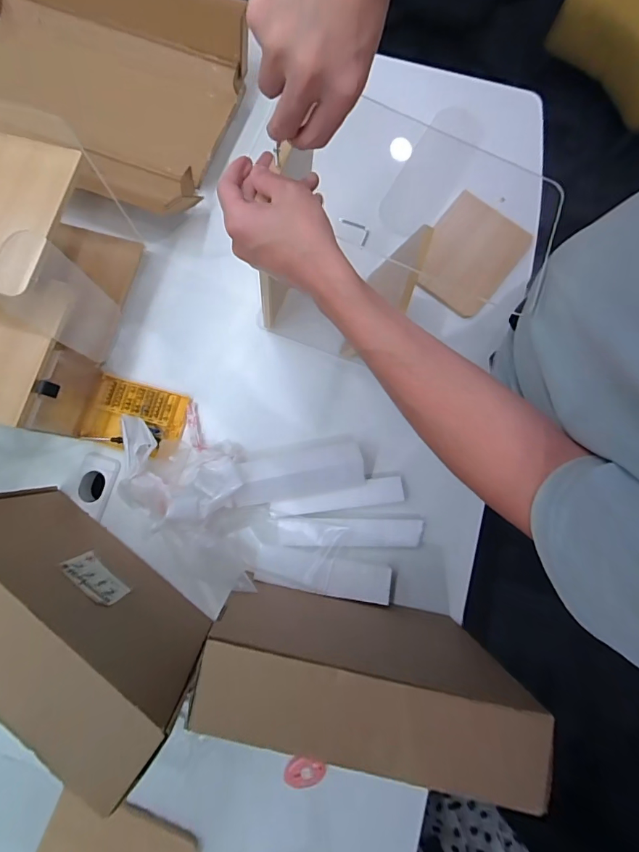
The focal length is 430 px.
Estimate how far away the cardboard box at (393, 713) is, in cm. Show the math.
Endpoints: (205, 646), (553, 731)
Real size ≈ 43.2 cm
Apparent size = √((553 - 205)² + (731 - 646)²) = 358 px
Distance = focal length × real size / apparent size = 430 × 43.2 / 358 = 51.9 cm
